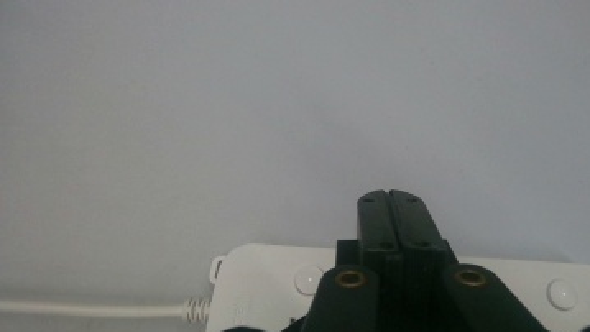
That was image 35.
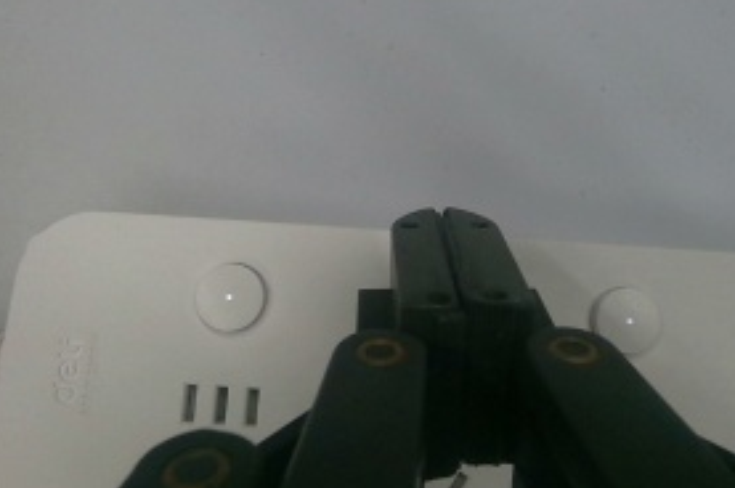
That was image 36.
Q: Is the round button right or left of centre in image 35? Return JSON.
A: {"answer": "right"}
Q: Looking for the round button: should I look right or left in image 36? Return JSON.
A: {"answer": "left"}
